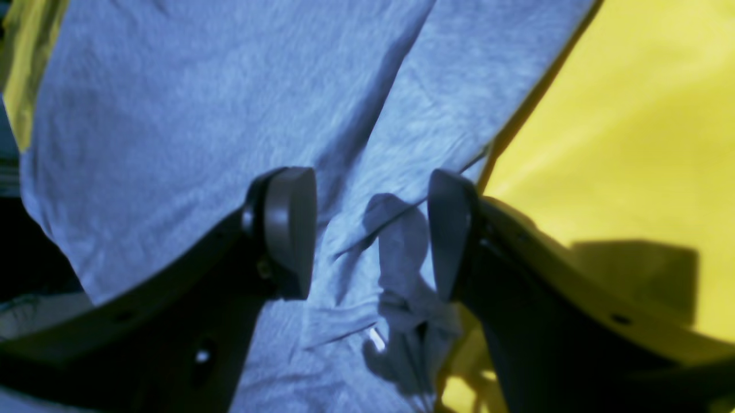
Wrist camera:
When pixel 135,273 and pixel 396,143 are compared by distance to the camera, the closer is pixel 396,143.
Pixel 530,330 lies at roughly 7 cm from the camera.
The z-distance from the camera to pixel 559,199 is 15 cm.
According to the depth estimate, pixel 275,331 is 22 cm from the camera.
